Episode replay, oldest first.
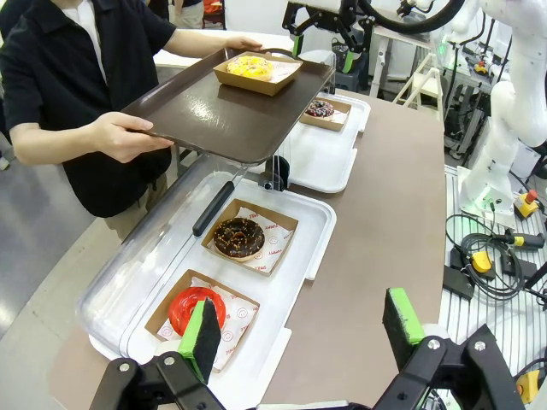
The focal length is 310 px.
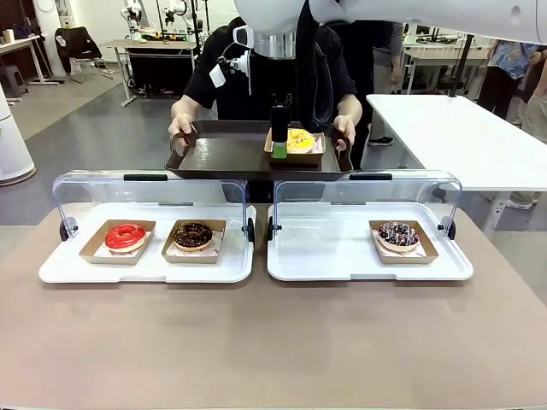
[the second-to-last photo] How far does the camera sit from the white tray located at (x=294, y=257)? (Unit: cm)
The camera is 56.1 cm from the white tray located at (x=294, y=257).
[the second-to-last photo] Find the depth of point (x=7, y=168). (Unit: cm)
I'd estimate 201.9 cm.
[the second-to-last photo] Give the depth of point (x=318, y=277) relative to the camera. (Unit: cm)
Roughly 54.7 cm from the viewpoint.
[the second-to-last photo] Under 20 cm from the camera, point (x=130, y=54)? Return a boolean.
False
